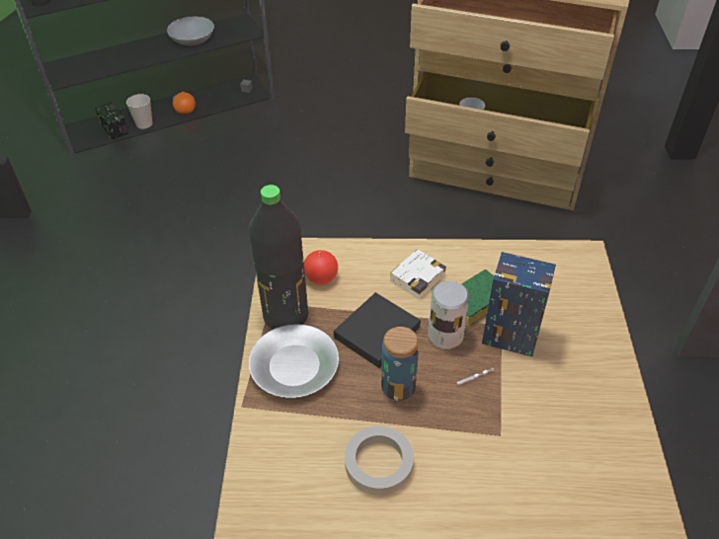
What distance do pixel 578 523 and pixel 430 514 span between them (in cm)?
22.7

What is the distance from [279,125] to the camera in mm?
2887

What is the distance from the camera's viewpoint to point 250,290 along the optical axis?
231.2cm

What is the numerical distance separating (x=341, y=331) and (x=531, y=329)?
343 millimetres

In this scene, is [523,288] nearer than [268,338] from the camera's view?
Yes

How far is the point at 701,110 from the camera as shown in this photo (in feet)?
8.414

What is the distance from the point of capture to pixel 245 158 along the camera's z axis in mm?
2753

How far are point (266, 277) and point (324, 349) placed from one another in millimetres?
175

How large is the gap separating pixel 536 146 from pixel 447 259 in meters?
0.838

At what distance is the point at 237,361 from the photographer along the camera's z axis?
6.988 ft

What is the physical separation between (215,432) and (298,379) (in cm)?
72.9

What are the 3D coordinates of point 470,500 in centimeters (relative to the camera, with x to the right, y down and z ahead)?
(17.5, 36.3, 118.6)

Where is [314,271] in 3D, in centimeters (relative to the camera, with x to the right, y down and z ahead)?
(-8.7, 0.5, 145.5)

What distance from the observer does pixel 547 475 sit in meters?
1.213

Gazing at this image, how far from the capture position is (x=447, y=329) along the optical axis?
4.388ft

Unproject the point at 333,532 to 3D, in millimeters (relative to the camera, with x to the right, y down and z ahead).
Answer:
(-40, 402, 1152)

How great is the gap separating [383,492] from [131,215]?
65.83 inches

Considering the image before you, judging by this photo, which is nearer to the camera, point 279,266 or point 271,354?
point 279,266

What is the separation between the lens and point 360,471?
47.04 inches

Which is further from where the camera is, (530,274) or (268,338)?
(268,338)

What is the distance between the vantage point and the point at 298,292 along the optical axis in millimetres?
1359
